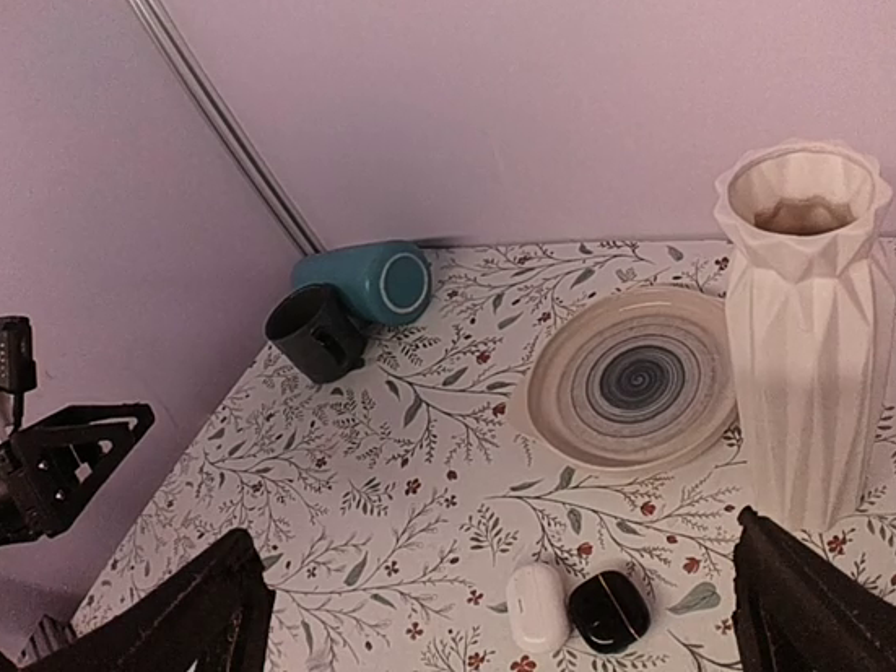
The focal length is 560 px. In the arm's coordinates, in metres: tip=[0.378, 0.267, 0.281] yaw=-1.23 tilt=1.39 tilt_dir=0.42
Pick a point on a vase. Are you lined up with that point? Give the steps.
Vase: pixel (809, 363)
Where the gripper would land if it went straight down: below the picture
Offset right in the picture ≈ 0.094 m
Offset up in the picture ≈ 0.089 m
Picture right, in the arm's axes = (cos(yaw), sin(yaw)) = (cos(-1.23), sin(-1.23)) = (0.334, -0.942)
Picture up, in the arm's axes = (-sin(yaw), cos(yaw)) = (0.942, 0.334)
Move = offset right × picture right + offset up × picture up = 0.094 × (0.334, -0.942) + 0.089 × (0.942, 0.334) = (0.115, -0.059) m
Goal = tip + move = (0.378, 0.267) + (0.115, -0.059) = (0.493, 0.208) m
Distance to move = √(0.115² + (-0.059)²) = 0.129 m
Lined up (within 0.02 m)? 0.129 ≥ 0.02, so no
